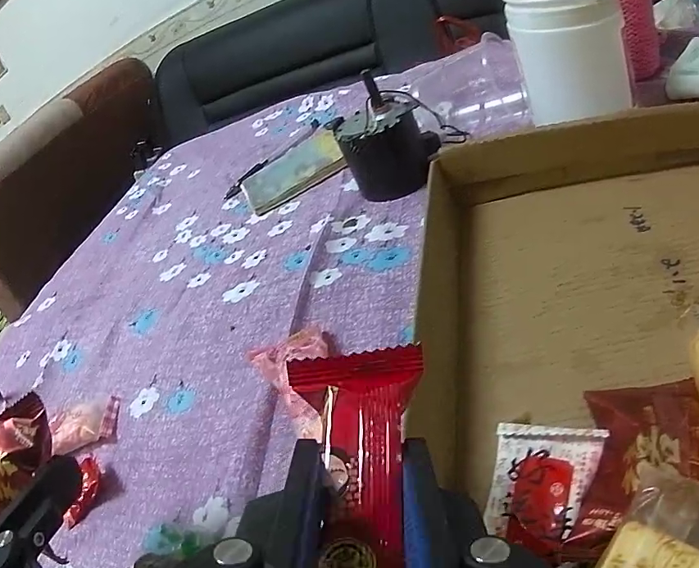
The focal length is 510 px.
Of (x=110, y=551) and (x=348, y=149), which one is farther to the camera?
(x=348, y=149)

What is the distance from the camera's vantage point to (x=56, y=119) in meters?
1.370

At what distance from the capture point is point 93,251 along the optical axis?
0.544 meters

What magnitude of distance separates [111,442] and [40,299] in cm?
32.7

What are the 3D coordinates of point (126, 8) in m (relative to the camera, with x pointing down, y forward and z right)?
(-1.081, 1.606, -0.860)

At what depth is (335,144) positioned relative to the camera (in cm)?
45.4

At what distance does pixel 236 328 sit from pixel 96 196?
1422 mm

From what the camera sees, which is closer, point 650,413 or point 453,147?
point 650,413

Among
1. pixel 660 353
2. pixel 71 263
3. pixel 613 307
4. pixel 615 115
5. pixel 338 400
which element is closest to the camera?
pixel 338 400

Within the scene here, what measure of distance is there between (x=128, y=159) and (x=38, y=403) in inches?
64.59

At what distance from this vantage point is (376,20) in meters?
1.259

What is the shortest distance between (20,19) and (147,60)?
743 millimetres

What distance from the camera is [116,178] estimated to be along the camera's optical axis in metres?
1.542

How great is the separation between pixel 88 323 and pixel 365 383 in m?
0.369

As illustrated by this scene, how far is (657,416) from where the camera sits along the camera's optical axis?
13.6 centimetres

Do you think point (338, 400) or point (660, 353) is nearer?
point (338, 400)

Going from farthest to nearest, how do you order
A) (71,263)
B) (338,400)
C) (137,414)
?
(71,263), (137,414), (338,400)

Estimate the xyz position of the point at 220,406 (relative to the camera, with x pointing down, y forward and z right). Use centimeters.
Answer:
(6.6, 26.3, -7.1)

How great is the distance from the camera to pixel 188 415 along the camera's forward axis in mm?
268

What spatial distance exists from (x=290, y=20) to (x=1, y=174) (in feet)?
3.134

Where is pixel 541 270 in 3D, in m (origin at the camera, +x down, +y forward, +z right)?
(-0.007, 0.233, 0.093)

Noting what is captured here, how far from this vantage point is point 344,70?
1358 mm

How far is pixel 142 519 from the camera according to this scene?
22.1cm
